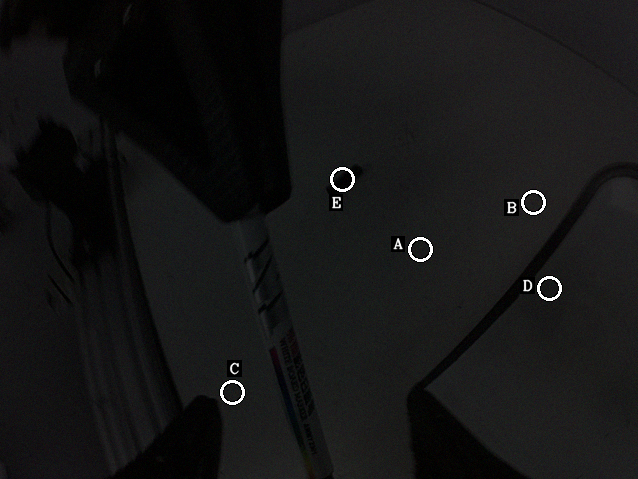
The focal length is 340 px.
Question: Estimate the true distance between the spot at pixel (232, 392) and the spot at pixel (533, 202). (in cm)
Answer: 33.7 centimetres

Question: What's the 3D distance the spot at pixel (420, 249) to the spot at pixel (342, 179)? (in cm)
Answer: 11.0 centimetres

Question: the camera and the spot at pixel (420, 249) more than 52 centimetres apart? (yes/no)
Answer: no

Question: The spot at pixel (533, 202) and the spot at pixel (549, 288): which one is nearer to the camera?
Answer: the spot at pixel (549, 288)

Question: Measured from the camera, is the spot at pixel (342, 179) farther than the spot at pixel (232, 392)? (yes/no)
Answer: yes

